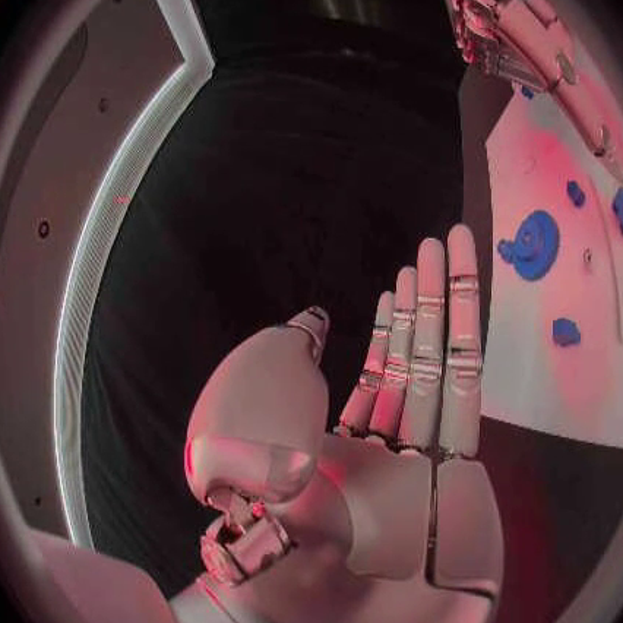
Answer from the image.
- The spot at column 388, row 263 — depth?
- About 67.2 centimetres.
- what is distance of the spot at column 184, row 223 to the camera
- About 81.8 centimetres.
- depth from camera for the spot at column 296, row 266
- About 71.4 centimetres.
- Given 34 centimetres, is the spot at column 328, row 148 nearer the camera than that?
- No.
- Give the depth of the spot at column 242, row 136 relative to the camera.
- About 84.3 centimetres.
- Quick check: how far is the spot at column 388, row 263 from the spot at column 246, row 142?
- About 82.7 centimetres.
